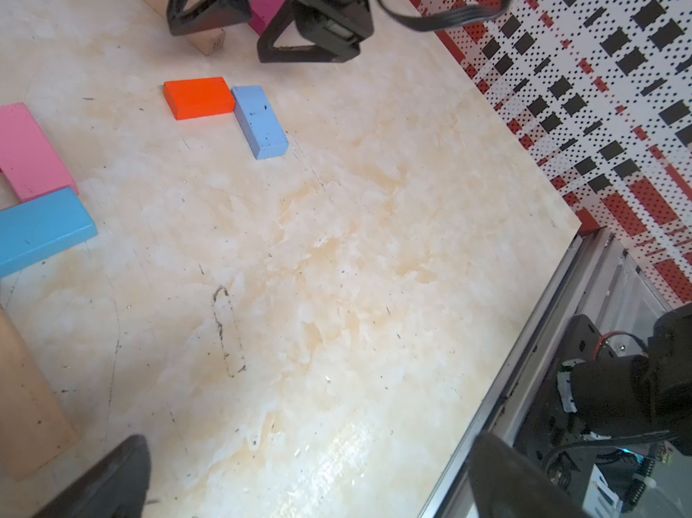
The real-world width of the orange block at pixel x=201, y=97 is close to 2.8 cm.
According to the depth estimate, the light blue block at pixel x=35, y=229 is 18.4 cm from the camera.
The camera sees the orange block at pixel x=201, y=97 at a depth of 26.5 cm.
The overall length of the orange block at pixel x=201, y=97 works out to 5.2 cm.
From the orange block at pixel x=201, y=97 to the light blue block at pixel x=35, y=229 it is 15.1 cm.
